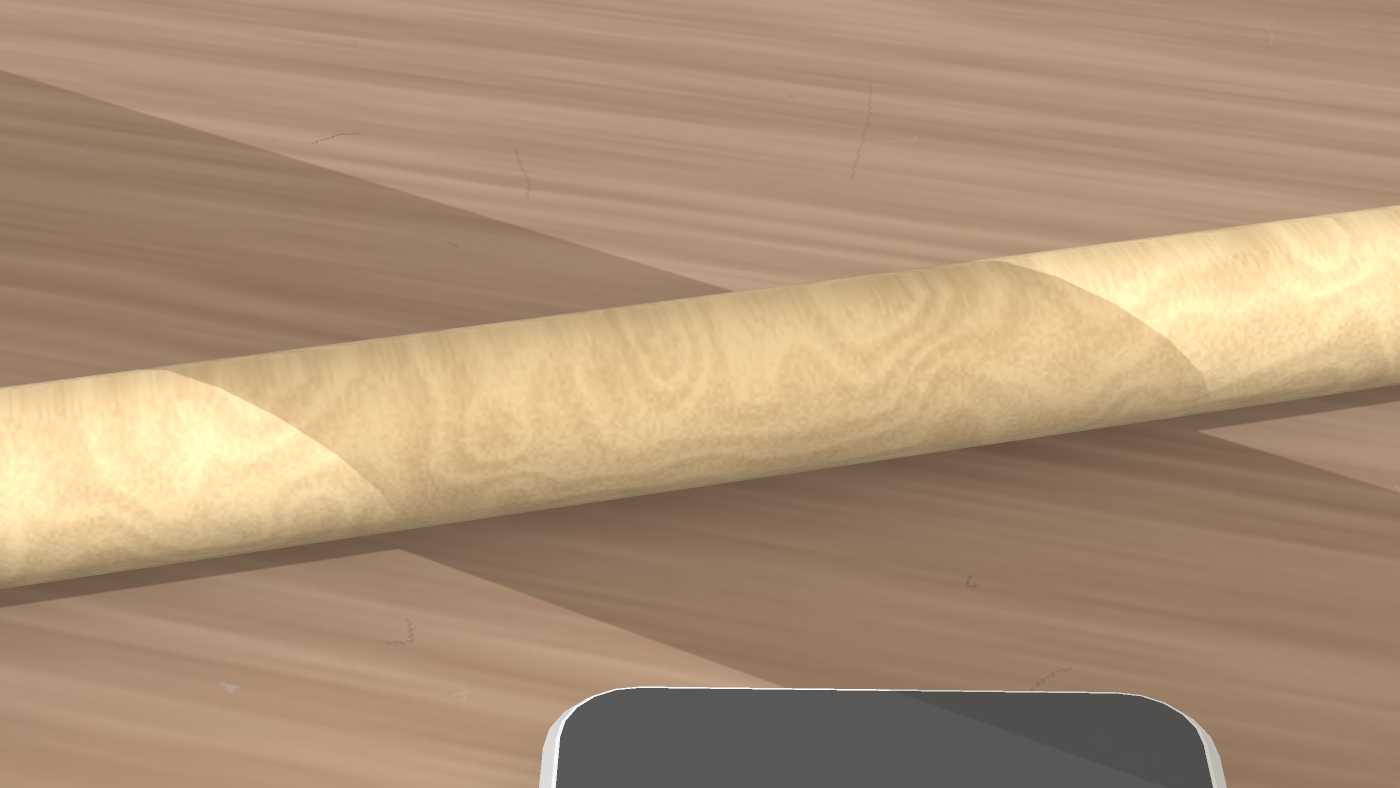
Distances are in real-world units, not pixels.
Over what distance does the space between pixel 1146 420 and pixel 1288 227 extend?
3.3 cm

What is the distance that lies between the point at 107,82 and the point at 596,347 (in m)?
0.154

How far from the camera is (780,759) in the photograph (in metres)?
0.291

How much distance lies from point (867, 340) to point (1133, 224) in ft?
0.286

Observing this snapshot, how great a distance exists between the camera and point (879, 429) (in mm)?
340

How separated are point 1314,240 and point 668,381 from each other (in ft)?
0.302

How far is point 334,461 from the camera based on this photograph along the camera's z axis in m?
0.322

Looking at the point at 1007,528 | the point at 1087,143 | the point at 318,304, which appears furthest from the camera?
the point at 1087,143

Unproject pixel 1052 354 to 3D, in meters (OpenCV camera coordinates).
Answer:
(0.046, -0.005, 0.342)

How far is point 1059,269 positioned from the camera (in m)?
0.347

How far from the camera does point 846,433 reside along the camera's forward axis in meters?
0.339

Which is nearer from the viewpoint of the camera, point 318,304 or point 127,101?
point 318,304

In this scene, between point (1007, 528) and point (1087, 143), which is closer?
point (1007, 528)

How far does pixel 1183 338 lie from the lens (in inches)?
13.61

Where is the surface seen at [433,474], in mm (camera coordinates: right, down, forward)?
(-33, 10, 326)

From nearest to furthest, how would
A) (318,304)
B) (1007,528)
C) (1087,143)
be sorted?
(1007,528) < (318,304) < (1087,143)

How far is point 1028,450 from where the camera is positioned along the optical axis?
0.357 meters

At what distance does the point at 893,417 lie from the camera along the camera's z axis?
1.112ft

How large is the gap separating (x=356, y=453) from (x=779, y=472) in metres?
0.057

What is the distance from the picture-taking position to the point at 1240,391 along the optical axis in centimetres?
35.3

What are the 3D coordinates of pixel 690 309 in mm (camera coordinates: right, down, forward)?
(-1, -11, 338)

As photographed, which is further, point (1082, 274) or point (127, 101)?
point (127, 101)

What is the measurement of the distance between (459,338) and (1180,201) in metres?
0.137
